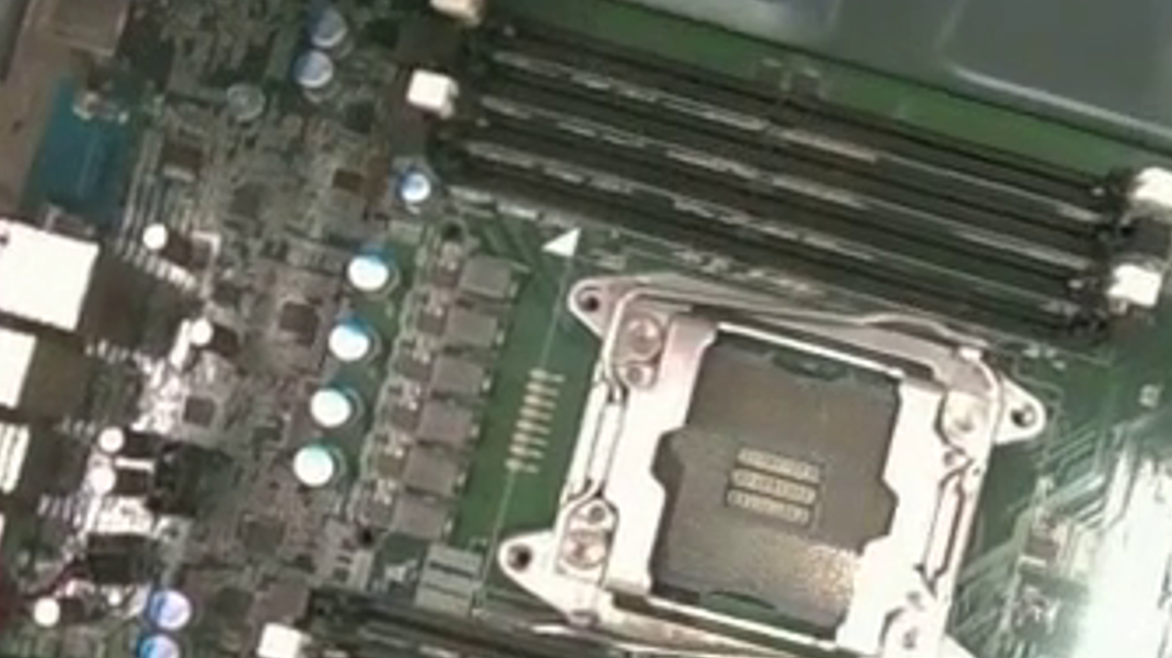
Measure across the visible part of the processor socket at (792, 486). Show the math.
Actual size: about 8.4 cm
Edge pixels: (577, 441), (970, 525)
Size in the image = sqrt((970 - 577)^2 + (525 - 441)^2) = 402 px
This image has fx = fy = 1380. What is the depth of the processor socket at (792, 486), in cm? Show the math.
Depth = focal length * actual size / size in the image = 1380 * 8.4 / 402 = 28.8 cm
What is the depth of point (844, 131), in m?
0.294
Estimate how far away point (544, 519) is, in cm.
29.2
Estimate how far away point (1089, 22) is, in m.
0.252
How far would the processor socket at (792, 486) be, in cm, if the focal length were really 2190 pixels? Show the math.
Depth = focal length * actual size / size in the image = 2190 * 8.4 / 402 = 45.8 cm
